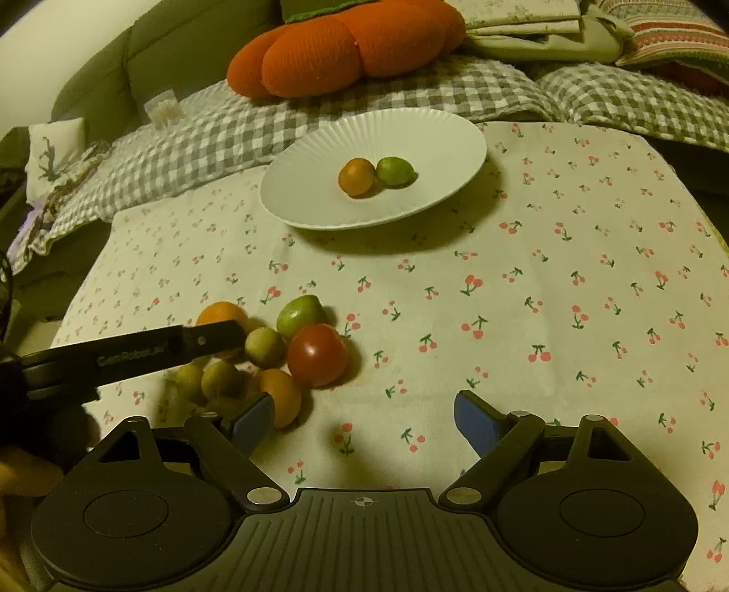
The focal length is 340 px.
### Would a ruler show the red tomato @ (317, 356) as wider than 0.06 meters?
No.

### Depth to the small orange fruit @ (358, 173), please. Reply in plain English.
The small orange fruit @ (358, 173) lies at roughly 0.289 meters from the camera.

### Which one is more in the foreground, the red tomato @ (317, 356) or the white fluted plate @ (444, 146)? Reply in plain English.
The red tomato @ (317, 356) and the white fluted plate @ (444, 146) differ in depth, and the closer of them is the red tomato.

